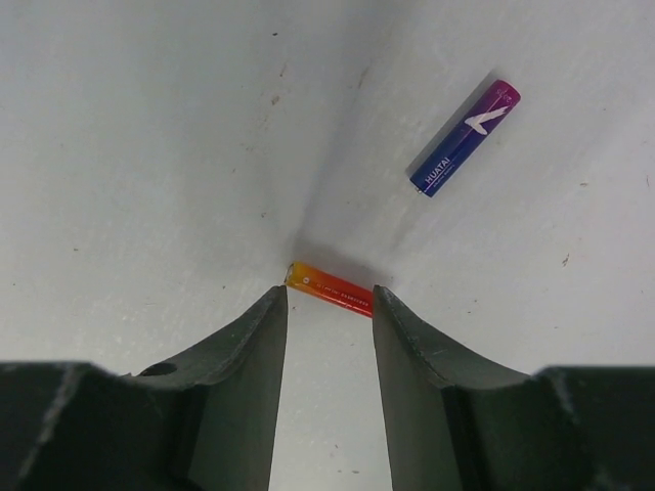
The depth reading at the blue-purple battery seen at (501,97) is 12.5 centimetres.
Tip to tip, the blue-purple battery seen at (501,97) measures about 4.2 centimetres.
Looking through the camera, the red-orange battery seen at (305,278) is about 15.2 centimetres away.
